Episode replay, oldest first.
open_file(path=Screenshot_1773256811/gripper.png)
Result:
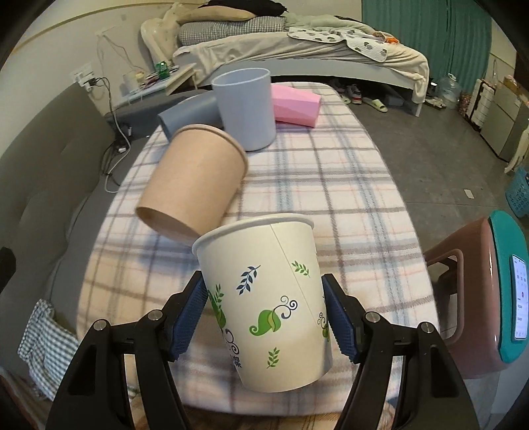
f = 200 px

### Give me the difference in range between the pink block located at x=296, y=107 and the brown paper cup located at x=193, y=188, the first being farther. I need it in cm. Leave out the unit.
11.0

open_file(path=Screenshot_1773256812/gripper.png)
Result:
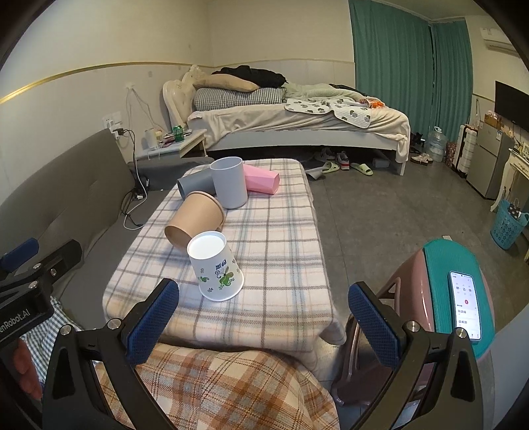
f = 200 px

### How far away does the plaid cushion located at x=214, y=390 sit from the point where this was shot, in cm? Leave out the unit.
14.9

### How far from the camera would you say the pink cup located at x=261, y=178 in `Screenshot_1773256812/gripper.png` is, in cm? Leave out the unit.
46.8

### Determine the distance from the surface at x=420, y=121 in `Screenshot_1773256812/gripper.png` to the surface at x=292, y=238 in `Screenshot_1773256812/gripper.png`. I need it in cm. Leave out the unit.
380.2

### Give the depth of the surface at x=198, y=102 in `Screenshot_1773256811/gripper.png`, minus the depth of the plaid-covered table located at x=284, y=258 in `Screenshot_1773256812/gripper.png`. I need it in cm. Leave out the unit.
-7.0

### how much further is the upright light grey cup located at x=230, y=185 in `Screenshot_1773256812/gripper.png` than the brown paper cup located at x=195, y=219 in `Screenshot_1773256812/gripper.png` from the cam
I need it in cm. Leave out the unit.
9.1

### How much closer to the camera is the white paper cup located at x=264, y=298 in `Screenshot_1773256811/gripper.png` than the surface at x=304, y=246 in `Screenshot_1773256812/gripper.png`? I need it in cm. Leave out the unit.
26.5

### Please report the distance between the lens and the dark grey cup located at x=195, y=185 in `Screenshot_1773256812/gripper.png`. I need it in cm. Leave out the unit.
46.4

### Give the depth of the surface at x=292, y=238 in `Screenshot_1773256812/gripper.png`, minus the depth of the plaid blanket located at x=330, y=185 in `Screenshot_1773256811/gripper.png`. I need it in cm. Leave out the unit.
14.8

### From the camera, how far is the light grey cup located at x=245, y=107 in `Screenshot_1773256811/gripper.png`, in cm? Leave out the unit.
20.7

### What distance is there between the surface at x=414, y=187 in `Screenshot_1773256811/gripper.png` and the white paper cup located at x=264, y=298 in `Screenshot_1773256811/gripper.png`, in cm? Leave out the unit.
109.5

